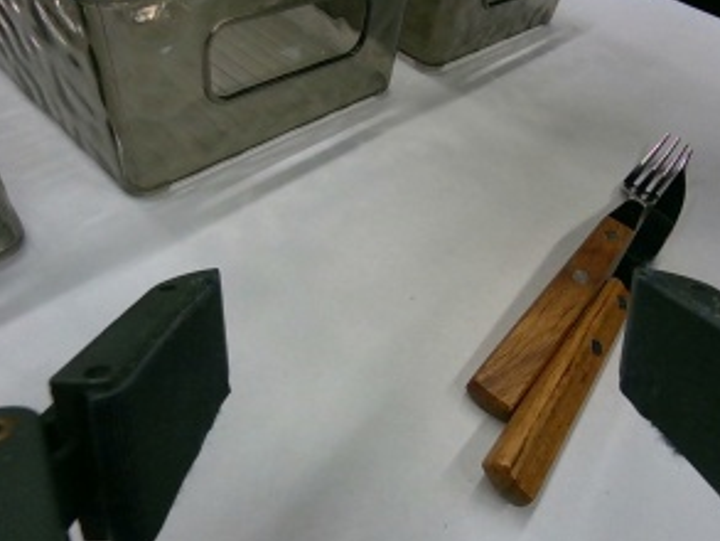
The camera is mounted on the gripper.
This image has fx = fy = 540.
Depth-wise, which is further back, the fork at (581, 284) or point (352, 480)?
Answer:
Looks like the fork at (581, 284).
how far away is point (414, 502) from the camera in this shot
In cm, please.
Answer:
I'd estimate 14.7 cm.
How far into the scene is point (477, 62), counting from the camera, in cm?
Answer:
It's about 32.2 cm away.
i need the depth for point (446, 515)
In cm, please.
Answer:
Estimated at 14.6 cm.
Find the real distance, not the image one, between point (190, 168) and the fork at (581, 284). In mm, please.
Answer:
I get 156 mm.
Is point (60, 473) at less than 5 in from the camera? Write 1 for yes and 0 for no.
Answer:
1
